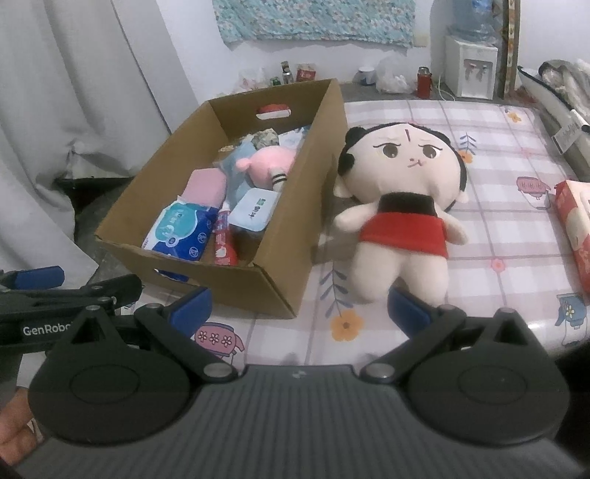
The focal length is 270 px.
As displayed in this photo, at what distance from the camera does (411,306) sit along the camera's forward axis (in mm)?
100

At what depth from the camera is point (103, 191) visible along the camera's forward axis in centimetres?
137.9

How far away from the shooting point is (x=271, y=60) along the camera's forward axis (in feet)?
5.292

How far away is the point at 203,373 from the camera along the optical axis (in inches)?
2.18

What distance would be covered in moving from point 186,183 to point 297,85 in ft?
0.932

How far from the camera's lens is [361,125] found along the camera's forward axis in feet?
1.723

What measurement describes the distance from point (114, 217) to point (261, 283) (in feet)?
0.945

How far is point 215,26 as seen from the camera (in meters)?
1.368

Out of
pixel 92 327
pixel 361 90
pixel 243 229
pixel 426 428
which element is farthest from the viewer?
pixel 361 90

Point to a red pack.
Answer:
[575,228]

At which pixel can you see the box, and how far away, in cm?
(295, 228), 30.3 cm

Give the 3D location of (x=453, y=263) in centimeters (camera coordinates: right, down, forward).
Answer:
(18.7, 4.5, 29.9)

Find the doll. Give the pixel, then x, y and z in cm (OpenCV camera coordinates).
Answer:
[400,206], at (10.5, -2.1, 27.4)

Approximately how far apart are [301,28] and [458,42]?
95.8 centimetres

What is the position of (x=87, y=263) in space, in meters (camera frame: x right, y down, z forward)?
(-0.937, 0.161, 0.947)

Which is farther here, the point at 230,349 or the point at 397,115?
the point at 397,115

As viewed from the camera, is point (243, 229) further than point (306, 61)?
No

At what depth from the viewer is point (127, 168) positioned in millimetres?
1281

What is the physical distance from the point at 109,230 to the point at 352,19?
170.4 cm

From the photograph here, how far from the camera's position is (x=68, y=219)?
1089 mm
